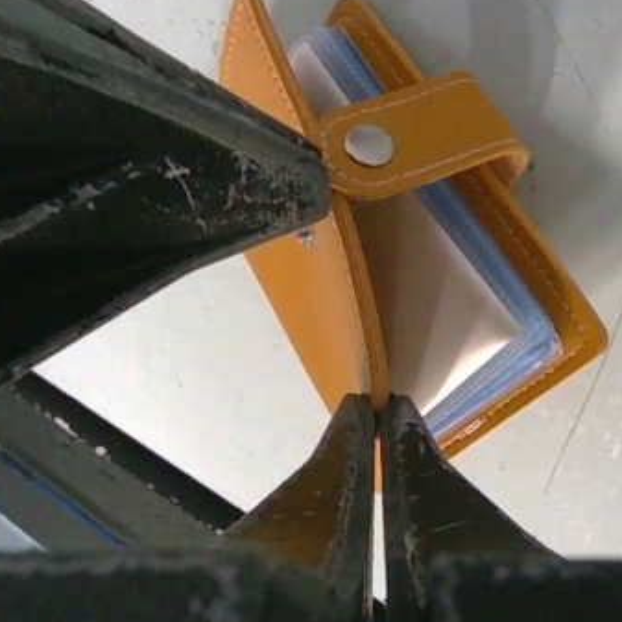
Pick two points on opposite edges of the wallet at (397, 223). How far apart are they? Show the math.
Actual span ≈ 9.7 cm
Opposite edges: (301, 40), (500, 419)
Span in pixels = √((500 − 301)² + (419 − 40)²) = 428 px
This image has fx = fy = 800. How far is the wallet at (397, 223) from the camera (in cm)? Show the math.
Distance from the camera = focal length × actual span / span in pixels = 800 × 9.7 / 428 = 18.1 cm
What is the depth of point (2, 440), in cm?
42.6
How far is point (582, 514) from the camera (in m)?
0.222
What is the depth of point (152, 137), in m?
0.115
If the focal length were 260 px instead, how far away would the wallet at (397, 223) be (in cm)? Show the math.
Distance from the camera = focal length × actual span / span in pixels = 260 × 9.7 / 428 = 5.9 cm
